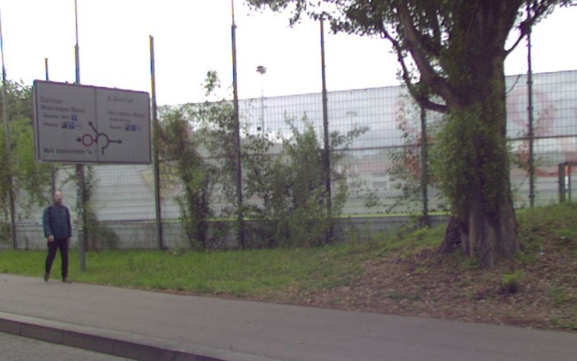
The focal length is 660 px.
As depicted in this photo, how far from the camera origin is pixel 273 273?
1219 centimetres

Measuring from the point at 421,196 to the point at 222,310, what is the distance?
8821mm

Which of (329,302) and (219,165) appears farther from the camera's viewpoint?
(219,165)

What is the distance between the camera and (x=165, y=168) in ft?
61.5

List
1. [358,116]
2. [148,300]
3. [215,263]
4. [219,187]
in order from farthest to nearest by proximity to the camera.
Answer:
[219,187], [358,116], [215,263], [148,300]

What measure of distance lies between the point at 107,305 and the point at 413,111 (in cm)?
970

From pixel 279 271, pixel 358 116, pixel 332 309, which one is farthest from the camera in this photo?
pixel 358 116

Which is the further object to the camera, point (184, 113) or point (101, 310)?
point (184, 113)

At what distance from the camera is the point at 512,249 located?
9.52 metres

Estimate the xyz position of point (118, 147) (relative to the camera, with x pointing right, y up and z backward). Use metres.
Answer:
(-4.10, 0.78, -15.97)

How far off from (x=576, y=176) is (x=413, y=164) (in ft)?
12.5

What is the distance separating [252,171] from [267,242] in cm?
193

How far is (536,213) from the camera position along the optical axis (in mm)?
10662

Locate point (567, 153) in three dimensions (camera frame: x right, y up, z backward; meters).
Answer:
(6.58, 0.62, -15.55)

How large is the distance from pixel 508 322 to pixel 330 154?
10.0 meters

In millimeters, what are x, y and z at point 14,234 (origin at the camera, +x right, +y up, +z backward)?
(-9257, -1779, -22115)

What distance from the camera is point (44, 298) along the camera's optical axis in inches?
422

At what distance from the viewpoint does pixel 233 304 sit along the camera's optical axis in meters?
9.34

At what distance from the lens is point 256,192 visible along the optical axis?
17.9 m

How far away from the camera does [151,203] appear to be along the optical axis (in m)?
18.9

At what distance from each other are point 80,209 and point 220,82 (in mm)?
5513

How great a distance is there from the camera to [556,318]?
7196 millimetres

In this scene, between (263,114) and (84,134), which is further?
(263,114)
